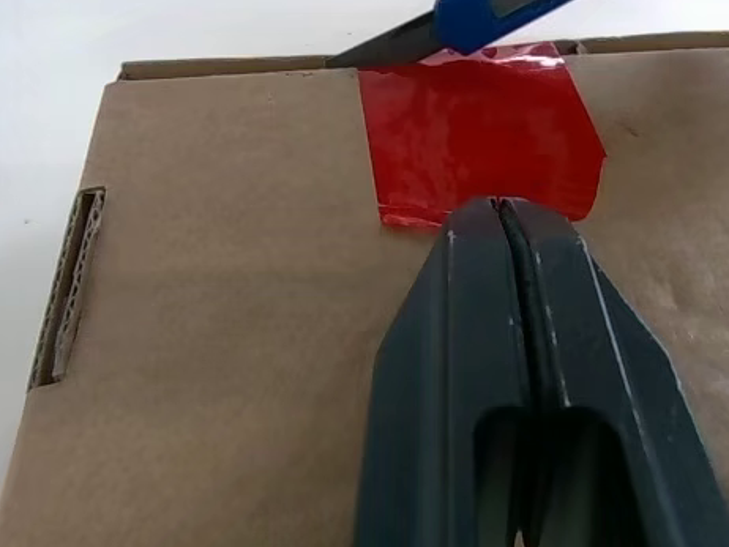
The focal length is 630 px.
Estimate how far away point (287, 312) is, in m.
0.10
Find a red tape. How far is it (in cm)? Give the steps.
Pixel: (488, 123)
Opposite edges: (370, 149), (594, 128)
Apparent size = √((594 - 370)² + (149 - 128)²) = 225 px
Actual size ≈ 4.5 cm
Depth = focal length × actual size / apparent size = 630 × 4.5 / 225 = 12.6 cm
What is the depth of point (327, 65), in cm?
13.8
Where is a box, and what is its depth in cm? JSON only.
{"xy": [231, 281], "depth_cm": 9.8}
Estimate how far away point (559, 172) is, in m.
0.12
